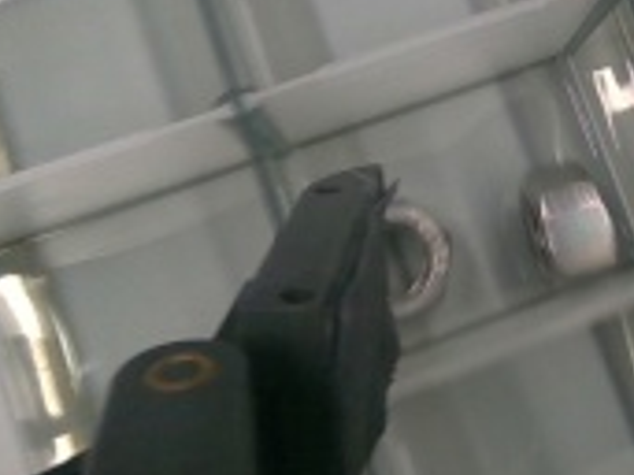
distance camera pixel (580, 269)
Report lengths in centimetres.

14.0cm.

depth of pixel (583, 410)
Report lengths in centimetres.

15.7cm.

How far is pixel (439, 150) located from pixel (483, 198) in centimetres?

1.3cm.

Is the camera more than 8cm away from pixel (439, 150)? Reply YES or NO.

YES.

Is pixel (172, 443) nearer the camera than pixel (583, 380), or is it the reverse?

Pixel (172, 443).

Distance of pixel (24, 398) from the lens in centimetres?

16.7cm.

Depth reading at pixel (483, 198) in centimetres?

16.0cm.

